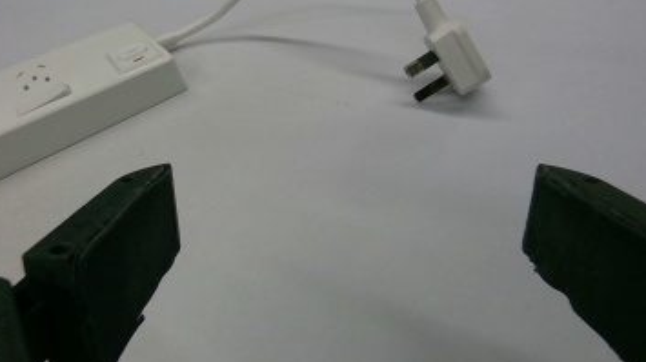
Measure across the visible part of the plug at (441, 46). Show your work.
True size ≈ 3.6 cm
Endpoints: (403, 68), (467, 33)
Size in pixels = √((467 − 403)² + (68 − 33)²) = 73 px
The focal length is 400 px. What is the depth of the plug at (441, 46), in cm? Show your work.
Depth = focal length × true size ÷ size in pixels = 400 × 3.6 ÷ 73 = 19.7 cm
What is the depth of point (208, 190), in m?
0.19
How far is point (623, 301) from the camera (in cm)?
6.9
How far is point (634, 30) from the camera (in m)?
0.25
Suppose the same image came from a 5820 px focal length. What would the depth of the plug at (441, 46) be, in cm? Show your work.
Depth = focal length × true size ÷ size in pixels = 5820 × 3.6 ÷ 73 = 287.0 cm
